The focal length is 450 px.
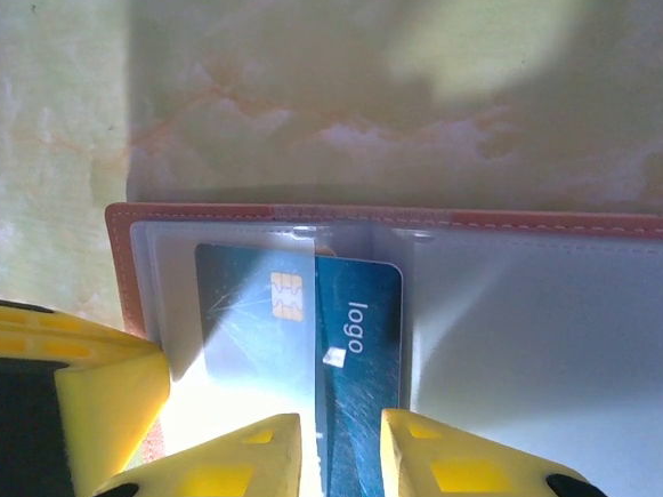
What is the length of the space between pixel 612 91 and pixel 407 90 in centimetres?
3.7

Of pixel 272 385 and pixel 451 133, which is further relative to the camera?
pixel 272 385

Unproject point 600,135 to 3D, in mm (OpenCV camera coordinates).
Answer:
(49, -20, 80)

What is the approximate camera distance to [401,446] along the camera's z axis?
0.239 feet

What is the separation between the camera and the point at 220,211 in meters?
0.118

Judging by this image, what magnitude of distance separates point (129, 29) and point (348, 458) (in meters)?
0.126

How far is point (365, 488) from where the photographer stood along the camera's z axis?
10.8 cm

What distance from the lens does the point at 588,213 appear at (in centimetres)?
8.3

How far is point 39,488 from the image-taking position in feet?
0.294

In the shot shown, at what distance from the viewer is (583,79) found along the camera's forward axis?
7.9 cm

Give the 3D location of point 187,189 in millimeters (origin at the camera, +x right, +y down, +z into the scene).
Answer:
(-40, -16, 123)

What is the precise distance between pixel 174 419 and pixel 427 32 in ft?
0.418

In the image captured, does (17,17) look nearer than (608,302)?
No

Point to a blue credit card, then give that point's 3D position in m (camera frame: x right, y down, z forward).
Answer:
[358,339], at (0.006, 0.020, 0.098)

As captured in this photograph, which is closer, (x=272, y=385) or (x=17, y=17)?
(x=272, y=385)

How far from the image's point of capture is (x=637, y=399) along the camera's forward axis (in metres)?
0.080

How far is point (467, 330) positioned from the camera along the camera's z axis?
0.302 ft

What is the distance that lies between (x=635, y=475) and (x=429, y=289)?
5.2 centimetres
